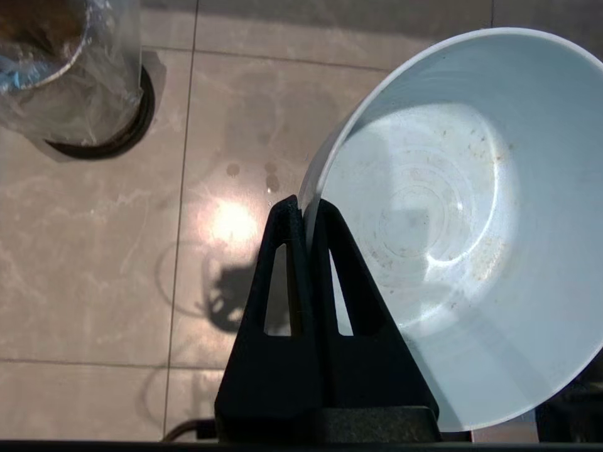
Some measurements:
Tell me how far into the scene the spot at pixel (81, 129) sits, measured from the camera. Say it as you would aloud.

Fifty-six centimetres.

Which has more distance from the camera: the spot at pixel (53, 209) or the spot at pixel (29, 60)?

The spot at pixel (53, 209).

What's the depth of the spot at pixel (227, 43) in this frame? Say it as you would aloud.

Seventy-seven centimetres.

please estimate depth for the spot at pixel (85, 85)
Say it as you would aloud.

Forty-eight centimetres.

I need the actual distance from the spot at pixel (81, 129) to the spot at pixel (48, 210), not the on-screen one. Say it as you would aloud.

Twenty-three centimetres.

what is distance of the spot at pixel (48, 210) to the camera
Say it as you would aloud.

Seventy centimetres.

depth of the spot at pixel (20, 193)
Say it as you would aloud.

Seventy centimetres.

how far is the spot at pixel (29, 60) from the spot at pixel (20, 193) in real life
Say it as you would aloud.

Thirty centimetres.

